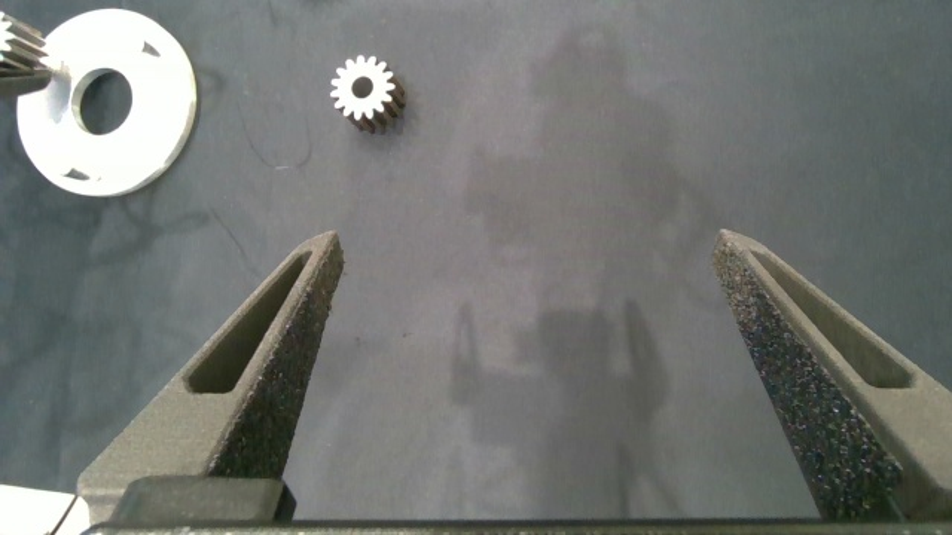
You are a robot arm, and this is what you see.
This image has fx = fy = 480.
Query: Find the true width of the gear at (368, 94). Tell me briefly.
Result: For the gear at (368, 94), the width is 4.4cm.
